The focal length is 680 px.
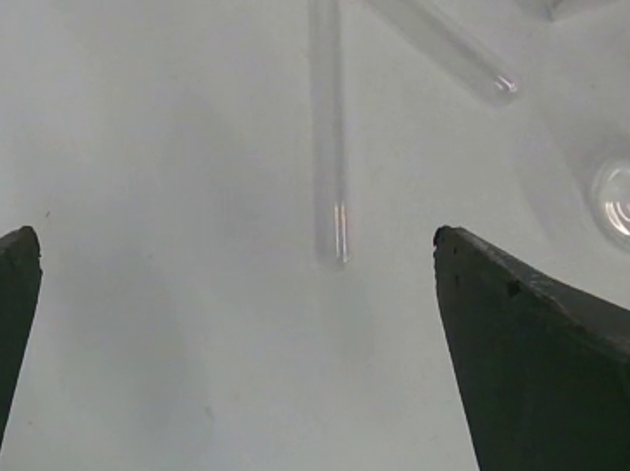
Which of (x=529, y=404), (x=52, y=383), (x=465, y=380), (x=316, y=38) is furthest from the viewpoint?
(x=316, y=38)

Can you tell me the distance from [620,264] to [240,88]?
0.666 feet

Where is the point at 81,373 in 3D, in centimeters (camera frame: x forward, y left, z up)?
(32.0, 11.2, -6.6)

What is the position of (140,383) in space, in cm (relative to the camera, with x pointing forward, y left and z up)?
(32.1, 8.3, -7.0)

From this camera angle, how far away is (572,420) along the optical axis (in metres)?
0.093

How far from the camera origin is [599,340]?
9.0 centimetres

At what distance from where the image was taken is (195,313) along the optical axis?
0.326 meters

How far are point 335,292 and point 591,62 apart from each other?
0.174m

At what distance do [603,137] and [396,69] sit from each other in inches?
4.21

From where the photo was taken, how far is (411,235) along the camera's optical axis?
0.335 metres

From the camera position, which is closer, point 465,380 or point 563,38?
point 465,380

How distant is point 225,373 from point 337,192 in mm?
102

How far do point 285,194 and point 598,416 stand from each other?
255mm

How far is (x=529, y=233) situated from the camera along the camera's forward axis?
0.339 m

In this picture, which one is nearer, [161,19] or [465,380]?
[465,380]

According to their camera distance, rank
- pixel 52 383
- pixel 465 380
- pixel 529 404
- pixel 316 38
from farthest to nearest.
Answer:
pixel 316 38 > pixel 52 383 > pixel 465 380 > pixel 529 404

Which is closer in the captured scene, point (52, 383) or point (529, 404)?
point (529, 404)

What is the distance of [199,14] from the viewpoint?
0.339 metres

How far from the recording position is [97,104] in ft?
1.087

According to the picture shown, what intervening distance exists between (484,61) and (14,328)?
0.280 metres

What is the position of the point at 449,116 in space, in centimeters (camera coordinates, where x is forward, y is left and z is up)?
(34.2, -6.7, 6.0)

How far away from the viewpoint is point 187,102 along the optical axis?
1.096 ft

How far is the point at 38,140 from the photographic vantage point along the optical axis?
1.076 feet
